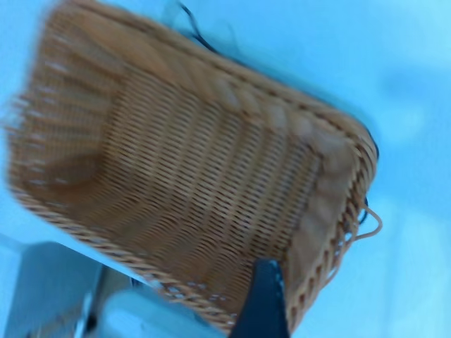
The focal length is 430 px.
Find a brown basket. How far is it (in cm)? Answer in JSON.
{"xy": [196, 170], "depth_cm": 45.5}
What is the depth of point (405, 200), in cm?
39.9
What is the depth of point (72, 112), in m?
0.442
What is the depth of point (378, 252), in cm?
41.6
